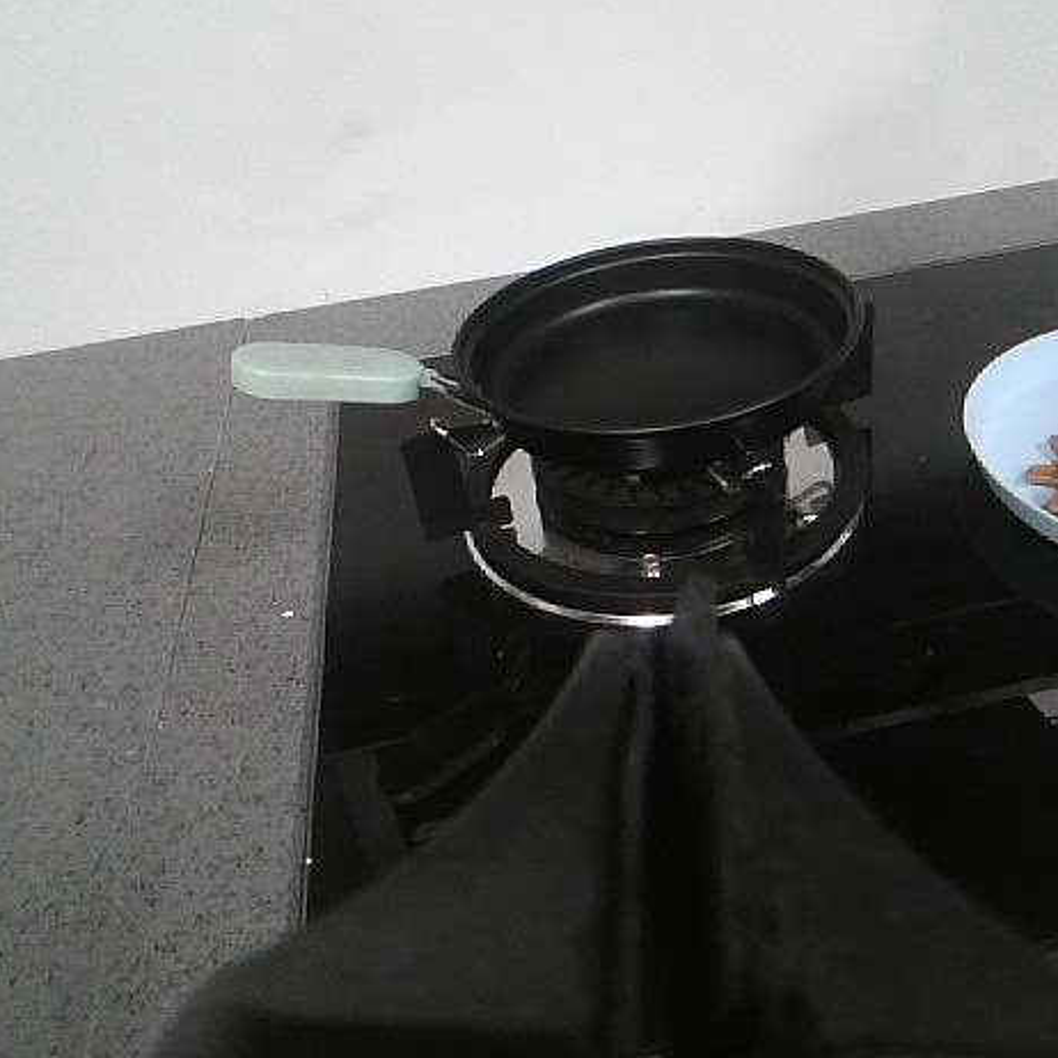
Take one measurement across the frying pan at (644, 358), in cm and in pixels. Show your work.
Real size ≈ 20.5 cm
Edge pixels: (316, 399), (869, 330)
Apparent size = sqrt((869 - 316)^2 + (399 - 330)^2) = 557 px
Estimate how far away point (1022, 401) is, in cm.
51.6
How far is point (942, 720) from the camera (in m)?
0.382
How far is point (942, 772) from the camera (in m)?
0.365
